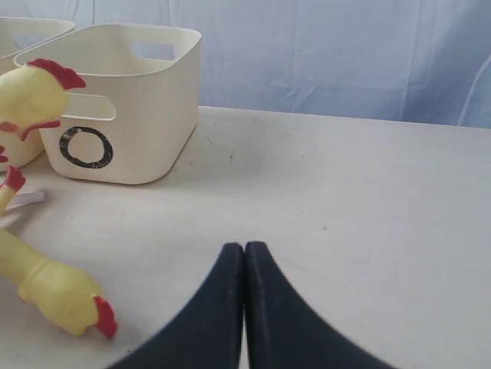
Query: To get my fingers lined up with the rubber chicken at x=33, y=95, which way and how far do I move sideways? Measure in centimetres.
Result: left 16.5
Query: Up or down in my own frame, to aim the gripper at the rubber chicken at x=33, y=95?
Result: up
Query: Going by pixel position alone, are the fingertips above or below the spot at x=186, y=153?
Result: below
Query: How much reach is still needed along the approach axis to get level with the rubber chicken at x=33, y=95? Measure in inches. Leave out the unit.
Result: 8.1
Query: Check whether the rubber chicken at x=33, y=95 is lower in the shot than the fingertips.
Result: no
